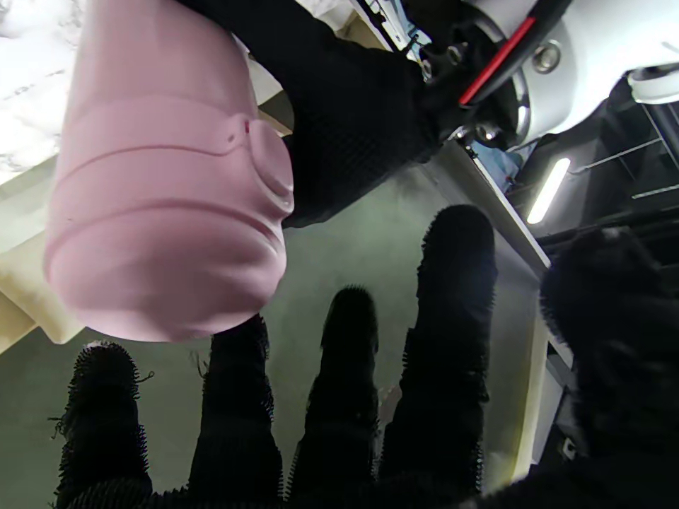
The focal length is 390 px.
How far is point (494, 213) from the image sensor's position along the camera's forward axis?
4.600 feet

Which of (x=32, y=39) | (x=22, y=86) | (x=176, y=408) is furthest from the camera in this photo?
(x=176, y=408)

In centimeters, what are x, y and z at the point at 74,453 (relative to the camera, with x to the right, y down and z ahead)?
(-6.4, 4.8, 8.8)

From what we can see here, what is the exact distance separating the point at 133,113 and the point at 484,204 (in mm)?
1396

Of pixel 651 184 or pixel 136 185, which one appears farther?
pixel 651 184

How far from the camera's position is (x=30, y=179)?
51.6cm

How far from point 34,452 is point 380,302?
67.2cm

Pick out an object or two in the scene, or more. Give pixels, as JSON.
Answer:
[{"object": "thermos", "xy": [166, 198]}]

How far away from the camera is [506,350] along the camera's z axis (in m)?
1.096

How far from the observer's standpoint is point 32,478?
0.434 metres

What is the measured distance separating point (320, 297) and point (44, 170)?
524 millimetres

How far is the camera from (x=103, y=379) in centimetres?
10.1

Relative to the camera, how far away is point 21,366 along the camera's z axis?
469mm

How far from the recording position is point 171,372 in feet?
1.936

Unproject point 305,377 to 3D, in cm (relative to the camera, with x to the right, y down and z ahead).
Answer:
(-6.5, 23.5, 72.8)

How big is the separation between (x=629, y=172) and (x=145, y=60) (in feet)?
15.308

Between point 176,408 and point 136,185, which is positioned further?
point 176,408

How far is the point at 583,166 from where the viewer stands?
390.5cm
